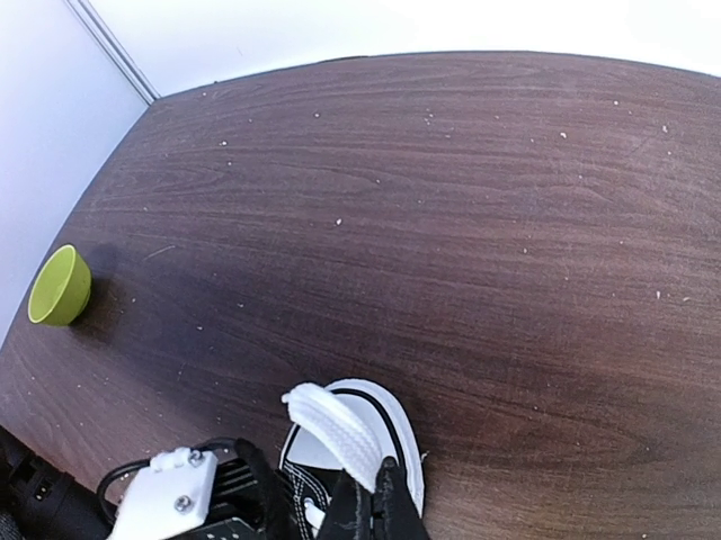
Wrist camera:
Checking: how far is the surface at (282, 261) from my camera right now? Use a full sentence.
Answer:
The camera sees the surface at (282, 261) at a depth of 0.332 m.
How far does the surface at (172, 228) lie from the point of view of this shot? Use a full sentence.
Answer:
From the viewpoint of this photo, the surface at (172, 228) is 0.415 m away.
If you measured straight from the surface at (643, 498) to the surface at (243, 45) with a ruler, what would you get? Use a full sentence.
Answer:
A string stretched from the surface at (643, 498) to the surface at (243, 45) would measure 0.746 m.
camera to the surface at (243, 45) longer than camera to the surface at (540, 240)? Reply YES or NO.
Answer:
YES
